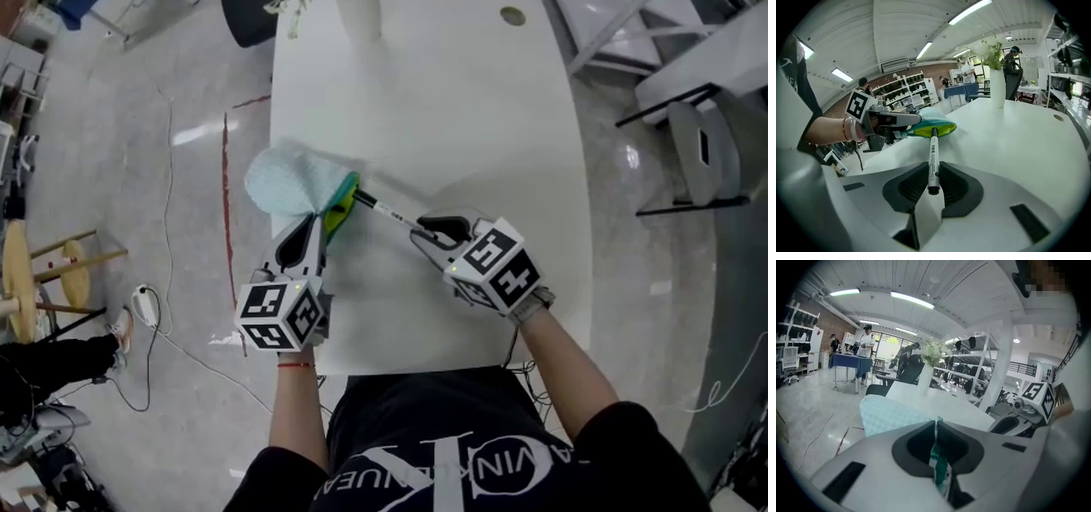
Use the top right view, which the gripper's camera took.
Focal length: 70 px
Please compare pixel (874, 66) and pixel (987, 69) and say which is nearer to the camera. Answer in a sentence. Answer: Looking at pixel (874, 66) and pixel (987, 69), the camera sits closer to pixel (874, 66).
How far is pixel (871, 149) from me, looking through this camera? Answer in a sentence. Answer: Pixel (871, 149) sits 0.16 m from the camera.
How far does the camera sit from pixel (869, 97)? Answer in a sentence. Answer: In camera coordinates, pixel (869, 97) has a depth of 0.13 m.
